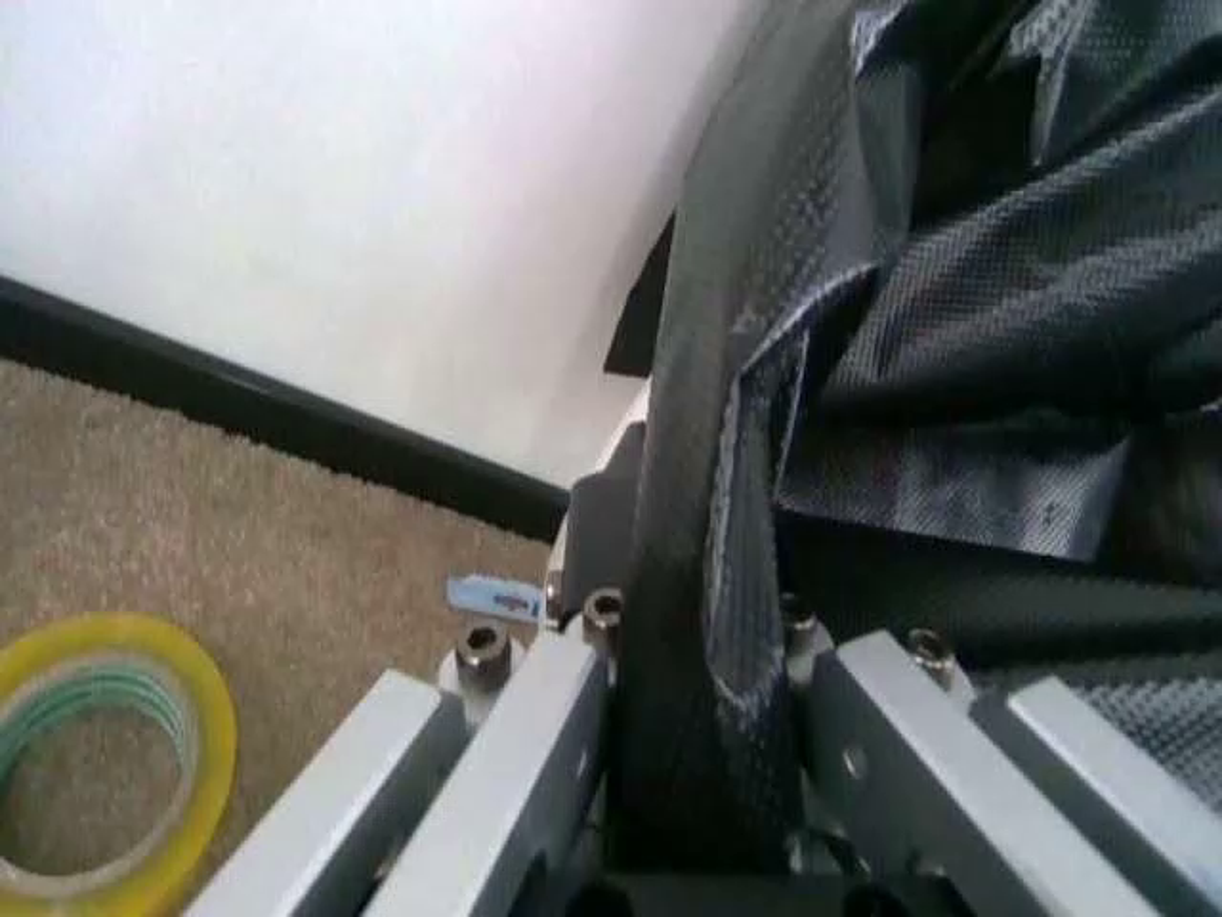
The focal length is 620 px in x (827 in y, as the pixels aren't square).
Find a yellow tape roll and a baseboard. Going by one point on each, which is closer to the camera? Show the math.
Yellow tape roll: at (73, 663), depth ≈ 30.7 cm
Baseboard: at (58, 335), depth ≈ 37.8 cm
Compare the depths: 30.7 < 37.8
Closer to the camera: yellow tape roll
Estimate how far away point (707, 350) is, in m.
0.092
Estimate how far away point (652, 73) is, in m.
0.319
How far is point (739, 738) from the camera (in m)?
0.085
